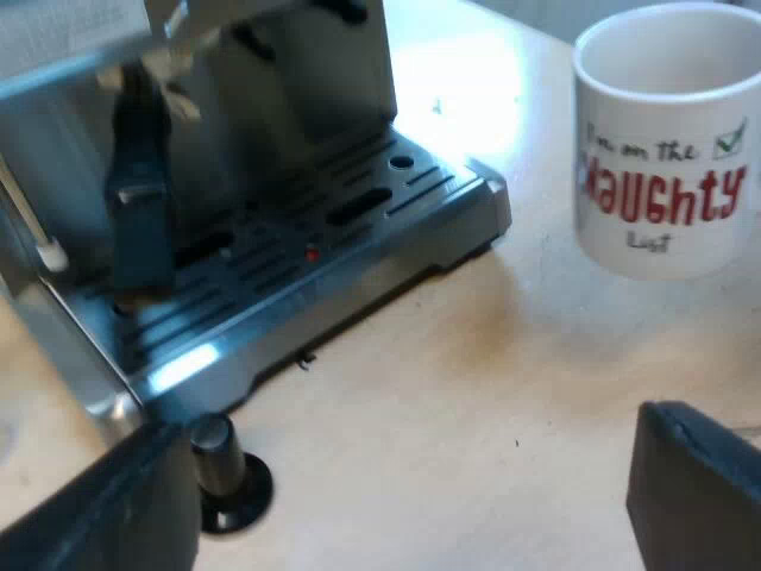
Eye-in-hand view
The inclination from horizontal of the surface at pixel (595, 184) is 81 degrees.
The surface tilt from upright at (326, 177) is 89 degrees.
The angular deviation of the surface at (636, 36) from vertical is 15 degrees.
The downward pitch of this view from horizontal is 44 degrees.
